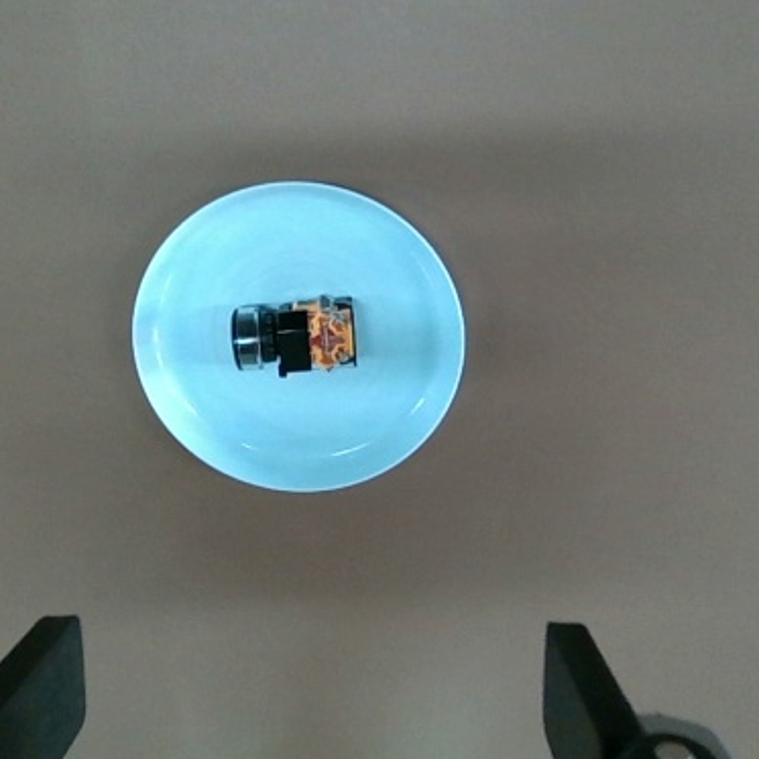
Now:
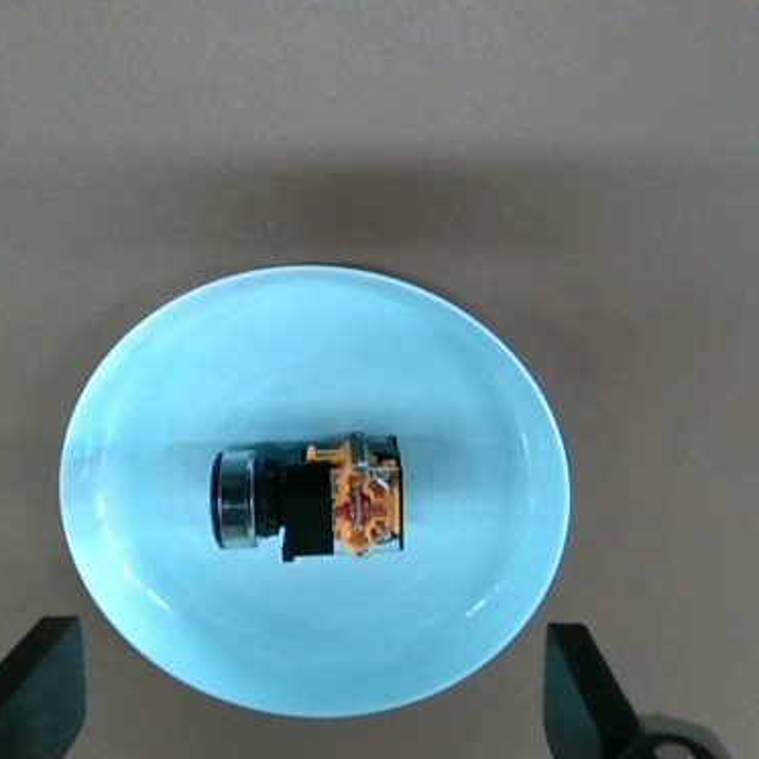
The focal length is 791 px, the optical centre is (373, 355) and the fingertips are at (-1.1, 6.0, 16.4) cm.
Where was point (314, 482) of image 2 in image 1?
[297, 323]
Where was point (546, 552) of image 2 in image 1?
[450, 371]
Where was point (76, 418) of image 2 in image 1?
[141, 290]
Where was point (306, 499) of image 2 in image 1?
[292, 332]
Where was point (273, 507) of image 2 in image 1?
[272, 341]
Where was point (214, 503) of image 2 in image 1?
[234, 340]
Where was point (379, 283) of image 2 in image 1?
[338, 193]
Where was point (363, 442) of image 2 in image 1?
[329, 298]
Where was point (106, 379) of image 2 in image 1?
[161, 263]
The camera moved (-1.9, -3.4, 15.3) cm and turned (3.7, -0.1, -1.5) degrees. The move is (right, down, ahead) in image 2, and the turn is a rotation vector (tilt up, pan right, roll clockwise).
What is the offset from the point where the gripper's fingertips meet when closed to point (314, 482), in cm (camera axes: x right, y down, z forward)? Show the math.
In image 1: (297, 323)
Lens distortion: small
With the camera's turn undone = (297, 323) rotated by (-3.7, 0.1, 1.5) degrees = (299, 372)
Disparity in y = 372 - 482 = -110 px
Pixels from centre = 372 - 355 = 17 px
Depth = (focal length * move down - pixels from centre * move ahead) / disparity = (791 * (-3.4) - 17 * 15.3) / (-110) = (-2689.4 - 260.1) / (-110) = -2949.5 / (-110) = 26.8 cm
Right of the camera = (x - centre x) * depth / focal length = (314 - 373) * 26.8 / 791 = -2.0 cm
Down from the camera = (y - centre y) * depth / focal length = (482 - 355) * 26.8 / 791 = 4.3 cm
From the fingertips = (right, down, depth) - fingertips = (-2.0, 4.3, 26.8) - (-1.1, 6.0, 16.4) = (-0.9, -1.7, 10.4) cm
Between the fingers? no
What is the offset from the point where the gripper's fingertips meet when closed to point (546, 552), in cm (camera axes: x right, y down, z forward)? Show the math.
In image 1: (450, 371)
Lens distortion: small
With the camera's turn undone = (450, 371) rotated by (-3.7, 0.1, 1.5) degrees = (451, 424)
Disparity in y = 424 - 552 = -128 px
Pixels from centre = 424 - 355 = 69 px
Depth = (focal length * move down - pixels from centre * move ahead) / disparity = (791 * (-3.4) - 69 * 15.3) / (-128) = (-2689.4 - 1055.7) / (-128) = -3745.1 / (-128) = 29.3 cm
Right of the camera = (x - centre x) * depth / focal length = (546 - 373) * 29.3 / 791 = 6.4 cm
Down from the camera = (y - centre y) * depth / focal length = (552 - 355) * 29.3 / 791 = 7.3 cm
From the fingertips = (right, down, depth) - fingertips = (6.4, 7.3, 29.3) - (-1.1, 6.0, 16.4) = (7.5, 1.3, 12.9) cm
Between the fingers? no
